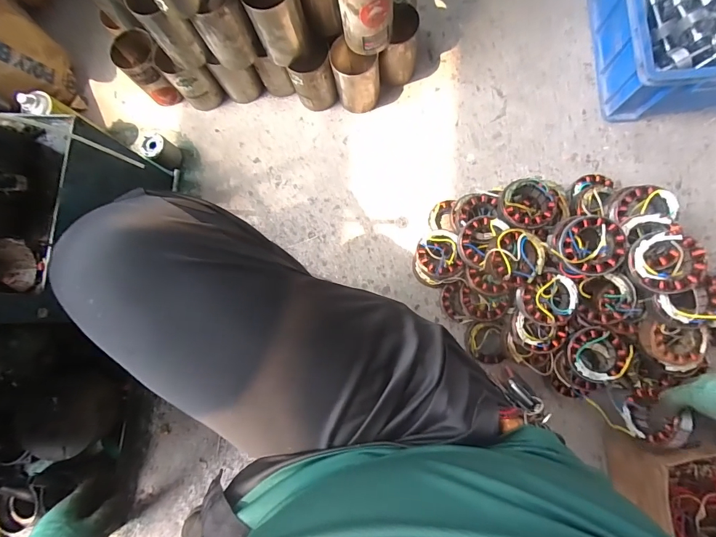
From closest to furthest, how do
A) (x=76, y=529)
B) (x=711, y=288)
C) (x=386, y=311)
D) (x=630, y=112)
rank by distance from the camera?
(x=386, y=311)
(x=76, y=529)
(x=711, y=288)
(x=630, y=112)

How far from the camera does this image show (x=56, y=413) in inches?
25.74

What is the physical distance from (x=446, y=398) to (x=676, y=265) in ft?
1.472

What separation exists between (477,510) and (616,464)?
59.0 centimetres

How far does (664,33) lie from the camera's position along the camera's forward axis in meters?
0.675

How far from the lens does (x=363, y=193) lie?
2.565ft

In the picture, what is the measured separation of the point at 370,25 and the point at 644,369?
2.523 feet

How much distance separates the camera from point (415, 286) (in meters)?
0.751

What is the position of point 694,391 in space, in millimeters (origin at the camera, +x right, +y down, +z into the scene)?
(450, 165, 488)

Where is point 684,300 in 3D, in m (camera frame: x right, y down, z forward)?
(0.522, 0.052, 0.583)

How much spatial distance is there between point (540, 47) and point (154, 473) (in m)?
1.213

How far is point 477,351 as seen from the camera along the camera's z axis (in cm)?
68.0

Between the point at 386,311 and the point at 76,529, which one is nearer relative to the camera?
the point at 386,311

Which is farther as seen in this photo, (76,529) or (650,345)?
(650,345)

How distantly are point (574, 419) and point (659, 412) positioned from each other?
145 millimetres

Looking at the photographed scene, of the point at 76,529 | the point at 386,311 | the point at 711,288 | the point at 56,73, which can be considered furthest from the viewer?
the point at 56,73

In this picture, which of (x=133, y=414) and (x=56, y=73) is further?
(x=56, y=73)

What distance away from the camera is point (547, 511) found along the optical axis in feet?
0.739

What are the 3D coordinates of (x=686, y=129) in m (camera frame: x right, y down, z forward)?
(0.666, -0.281, 0.740)

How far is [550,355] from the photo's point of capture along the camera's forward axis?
2.109 feet

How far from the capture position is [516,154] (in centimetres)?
76.2

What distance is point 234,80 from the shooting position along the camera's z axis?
763 millimetres

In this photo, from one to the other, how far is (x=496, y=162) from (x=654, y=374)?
483 mm
